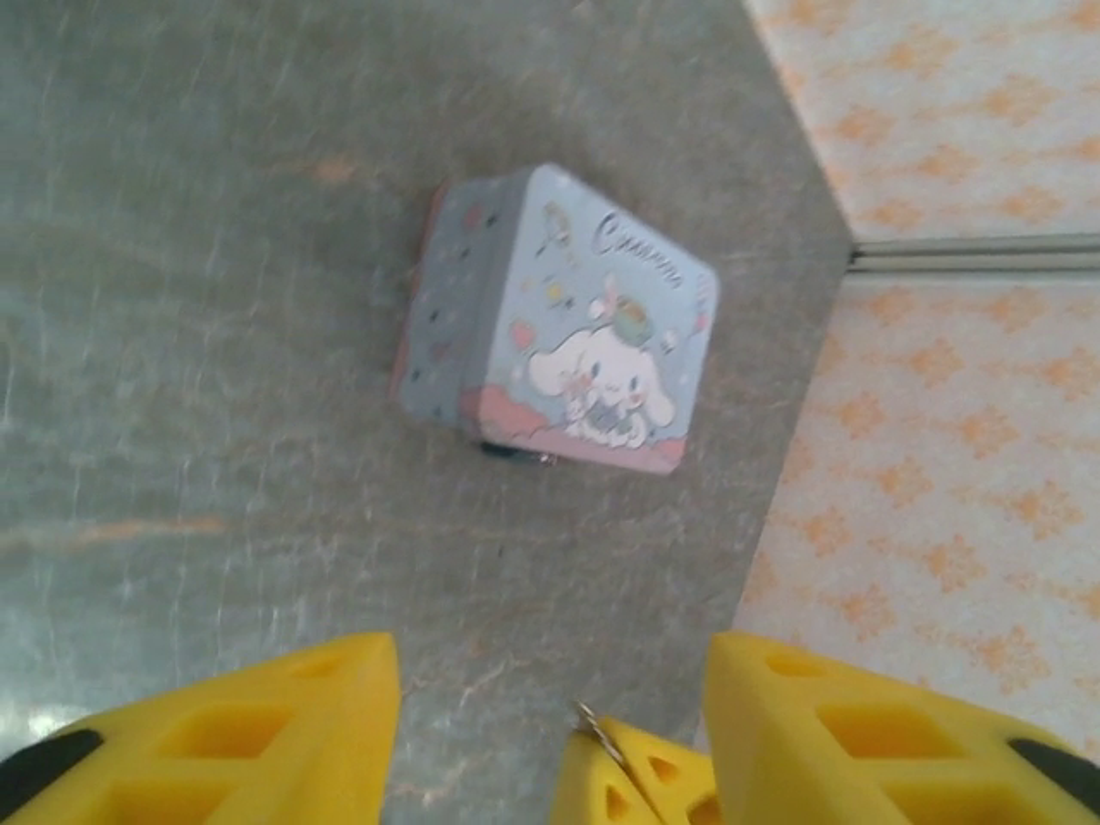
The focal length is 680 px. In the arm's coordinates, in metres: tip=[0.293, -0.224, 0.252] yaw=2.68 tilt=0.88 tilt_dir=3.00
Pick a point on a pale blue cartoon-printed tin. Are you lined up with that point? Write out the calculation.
Pale blue cartoon-printed tin: at (556, 339)
Going straight down, the gripper lands at: (73, 430)
Gap right in the image ≈ 0.183 m
Gap up in the image ≈ 0.022 m
Image right, in the arm's axes = (cos(yaw), sin(yaw)) = (cos(2.68), sin(2.68)) = (-0.895, 0.445)
Image up, in the arm's axes = (-sin(yaw), cos(yaw)) = (-0.445, -0.895)
Move = gap right * image right + gap up * image up = 0.183 * (-0.895, 0.445) + 0.022 * (-0.445, -0.895) = (-0.174, 0.062) m
New position = tip + move = (0.293, -0.224) + (-0.174, 0.062) = (0.119, -0.162) m
Distance to move = sqrt((-0.174)^2 + 0.062^2) = 0.185 m
Lined up (within 0.02 m)? 0.185 >= 0.02, so no
